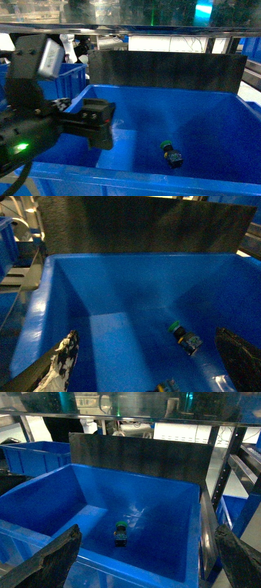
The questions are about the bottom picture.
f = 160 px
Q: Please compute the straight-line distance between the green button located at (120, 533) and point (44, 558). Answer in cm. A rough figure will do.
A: ~43 cm.
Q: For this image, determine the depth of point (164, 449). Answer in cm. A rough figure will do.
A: ~48 cm.
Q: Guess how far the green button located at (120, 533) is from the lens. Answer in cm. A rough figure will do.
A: ~49 cm.
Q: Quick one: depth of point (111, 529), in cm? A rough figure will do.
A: ~54 cm.
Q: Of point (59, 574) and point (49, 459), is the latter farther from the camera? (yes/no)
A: Yes.
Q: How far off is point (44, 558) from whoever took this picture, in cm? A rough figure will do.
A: ~7 cm.
